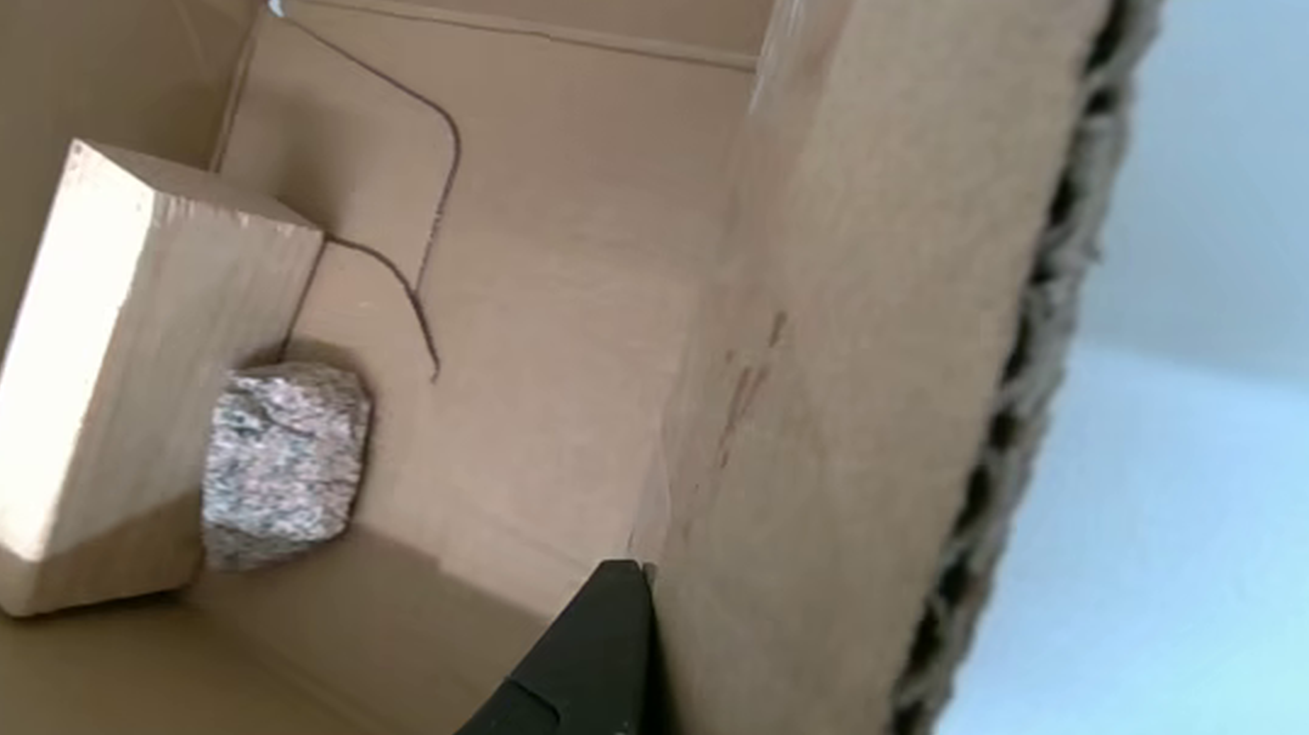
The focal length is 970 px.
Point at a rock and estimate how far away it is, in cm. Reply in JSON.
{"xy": [288, 444], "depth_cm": 25.7}
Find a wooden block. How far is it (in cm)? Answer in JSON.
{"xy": [169, 281], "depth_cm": 24.0}
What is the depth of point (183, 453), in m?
0.270
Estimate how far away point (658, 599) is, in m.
0.095
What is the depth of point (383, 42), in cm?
27.7
